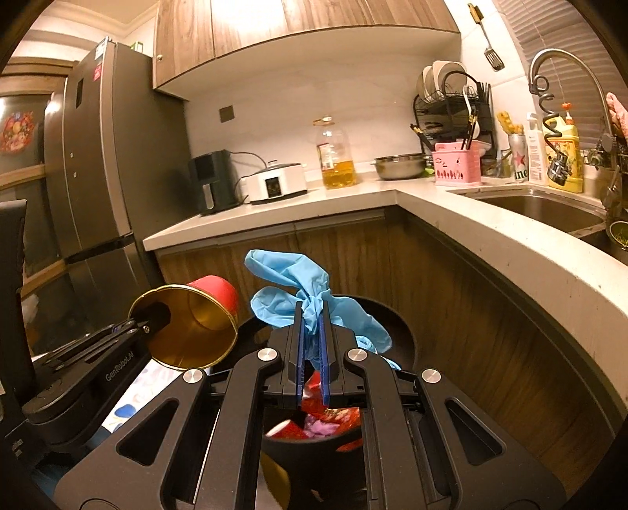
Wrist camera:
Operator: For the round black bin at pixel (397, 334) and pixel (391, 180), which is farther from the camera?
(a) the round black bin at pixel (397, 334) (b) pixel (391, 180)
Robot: b
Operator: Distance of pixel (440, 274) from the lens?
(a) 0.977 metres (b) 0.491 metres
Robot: b
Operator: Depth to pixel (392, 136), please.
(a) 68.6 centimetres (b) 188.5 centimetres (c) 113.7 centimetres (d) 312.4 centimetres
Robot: c
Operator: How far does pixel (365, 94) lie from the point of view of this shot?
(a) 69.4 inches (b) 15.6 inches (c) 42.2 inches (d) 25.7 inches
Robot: c
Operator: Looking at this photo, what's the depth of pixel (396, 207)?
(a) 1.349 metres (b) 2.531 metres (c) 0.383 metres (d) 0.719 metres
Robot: d
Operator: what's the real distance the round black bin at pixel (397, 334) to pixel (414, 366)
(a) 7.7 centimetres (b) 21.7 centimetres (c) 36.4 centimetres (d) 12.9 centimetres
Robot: a
